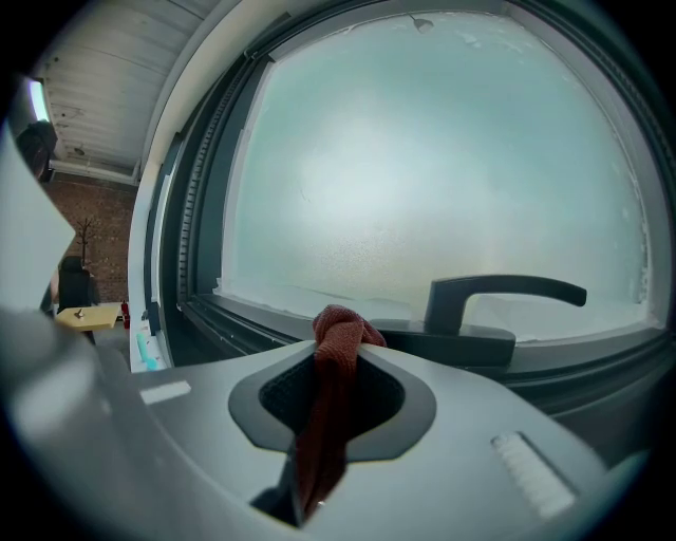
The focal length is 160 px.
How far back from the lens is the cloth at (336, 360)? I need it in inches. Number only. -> 3.1
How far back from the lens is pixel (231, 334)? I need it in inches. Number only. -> 6.1
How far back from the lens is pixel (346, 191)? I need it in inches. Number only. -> 7.0
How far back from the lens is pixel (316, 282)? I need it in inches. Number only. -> 7.5
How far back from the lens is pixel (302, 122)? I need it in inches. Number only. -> 8.4
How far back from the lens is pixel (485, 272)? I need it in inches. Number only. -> 4.6
